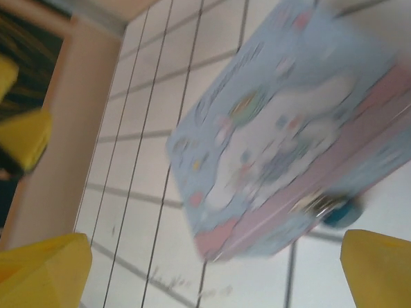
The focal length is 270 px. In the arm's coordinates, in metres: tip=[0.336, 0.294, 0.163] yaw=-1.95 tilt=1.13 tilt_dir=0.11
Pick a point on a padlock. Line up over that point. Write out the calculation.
Padlock: at (340, 213)
Going straight down, the gripper lands at: (369, 259)
Gap right in the image ≈ -0.005 m
Gap up in the image ≈ 0.029 m
Image right, in the arm's axes = (cos(yaw), sin(yaw)) = (cos(-1.95), sin(-1.95)) = (-0.370, -0.929)
Image up, in the arm's axes = (-sin(yaw), cos(yaw)) = (0.929, -0.370)
Move = gap right · image right + gap up · image up = -0.005 · (-0.370, -0.929) + 0.029 · (0.929, -0.370) = (0.029, -0.006) m
Target = tip + move = (0.336, 0.294) + (0.029, -0.006) = (0.365, 0.288) m
Distance to move = √(0.029² + (-0.006)²) = 0.030 m
Lined up already (within 0.02 m)? 0.030 ≥ 0.02, so no
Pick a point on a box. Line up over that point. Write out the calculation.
Box: at (285, 128)
Going straight down, the gripper lands at: (369, 259)
Gap right in the image ≈ -0.005 m
Gap up in the image ≈ 0.074 m
Image right, in the arm's axes = (cos(yaw), sin(yaw)) = (cos(-1.95), sin(-1.95)) = (-0.370, -0.929)
Image up, in the arm's axes = (-sin(yaw), cos(yaw)) = (0.929, -0.370)
Move = gap right · image right + gap up · image up = -0.005 · (-0.370, -0.929) + 0.074 · (0.929, -0.370) = (0.071, -0.023) m
Target = tip + move = (0.336, 0.294) + (0.071, -0.023) = (0.407, 0.271) m
Distance to move = √(0.071² + (-0.023)²) = 0.075 m
Lined up already (within 0.02 m)? 0.075 ≥ 0.02, so no
